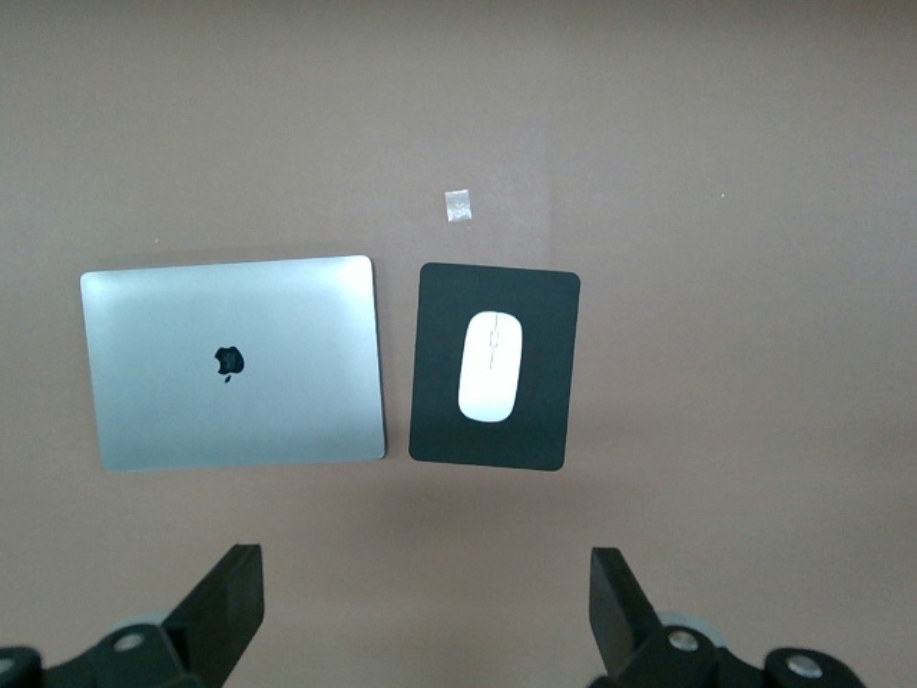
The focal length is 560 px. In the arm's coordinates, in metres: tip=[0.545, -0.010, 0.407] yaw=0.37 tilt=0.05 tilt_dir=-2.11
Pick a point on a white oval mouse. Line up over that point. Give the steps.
White oval mouse: pixel (492, 354)
Spot straight below the gripper: (469, 363)
Offset right in the image: about 0.024 m
Offset up in the image: about 0.009 m
Image right, in the arm's axes = (cos(yaw), sin(yaw)) = (cos(0.37), sin(0.37)) = (0.932, 0.362)
Image up, in the arm's axes = (-sin(yaw), cos(yaw)) = (-0.362, 0.932)
Move = offset right * image right + offset up * image up = 0.024 * (0.932, 0.362) + 0.009 * (-0.362, 0.932) = (0.019, 0.017) m
Target = tip + move = (0.545, -0.010) + (0.019, 0.017) = (0.564, 0.007) m
Length of the move = sqrt(0.019^2 + 0.017^2) = 0.025 m
Lined up before the move (within 0.02 m)? 0.025 >= 0.02, so no
